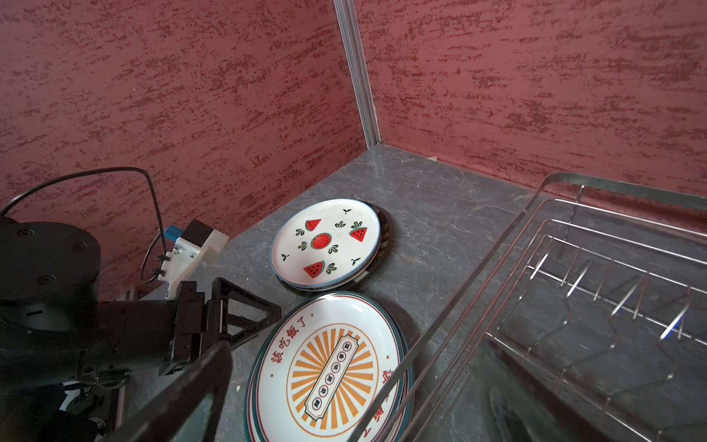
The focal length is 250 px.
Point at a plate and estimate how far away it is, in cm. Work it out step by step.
Pixel: (327, 241)
Endpoints: (274, 271), (377, 216)
Span in pixels = √((377 - 274)² + (271 - 216)²) = 117 px
Real span ≈ 20.4 cm
Depth = focal length × real span / span in pixels = 250 × 20.4 / 117 = 43.6 cm
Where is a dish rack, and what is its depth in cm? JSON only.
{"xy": [585, 289], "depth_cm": 30.9}
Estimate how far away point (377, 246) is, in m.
0.41
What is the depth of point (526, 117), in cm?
42.4
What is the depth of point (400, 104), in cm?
64.8
